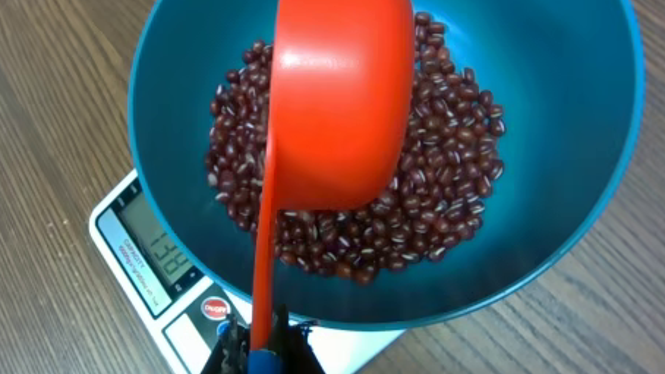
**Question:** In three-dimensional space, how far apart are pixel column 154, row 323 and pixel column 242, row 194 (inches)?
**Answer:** 3.9

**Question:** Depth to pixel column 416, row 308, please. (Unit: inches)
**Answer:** 6.0

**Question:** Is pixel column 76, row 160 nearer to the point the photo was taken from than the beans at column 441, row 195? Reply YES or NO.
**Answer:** NO

